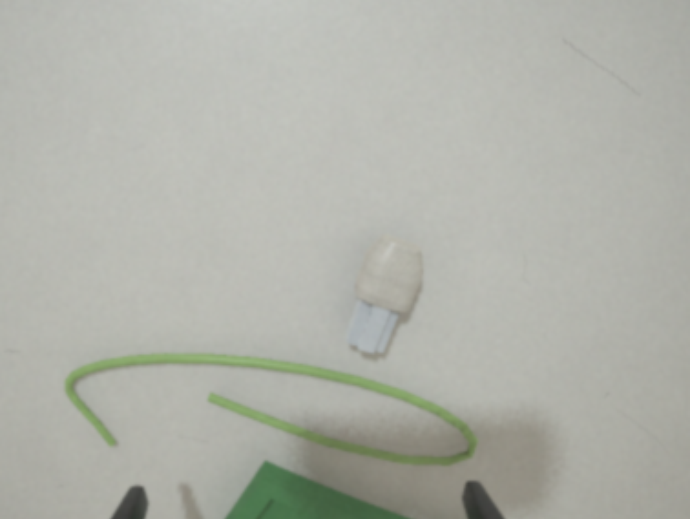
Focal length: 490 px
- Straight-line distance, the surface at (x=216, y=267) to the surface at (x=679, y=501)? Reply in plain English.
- The segment joining the surface at (x=216, y=267) and the surface at (x=679, y=501) has a length of 249 mm.
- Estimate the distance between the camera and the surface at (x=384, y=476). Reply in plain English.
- The photo places the surface at (x=384, y=476) at a depth of 171 mm.
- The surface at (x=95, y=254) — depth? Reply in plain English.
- The surface at (x=95, y=254) is at a depth of 141 mm.
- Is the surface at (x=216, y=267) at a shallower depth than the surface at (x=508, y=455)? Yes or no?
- yes
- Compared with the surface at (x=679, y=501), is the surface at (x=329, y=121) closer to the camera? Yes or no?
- yes
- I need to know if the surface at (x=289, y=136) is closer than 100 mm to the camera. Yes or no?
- no
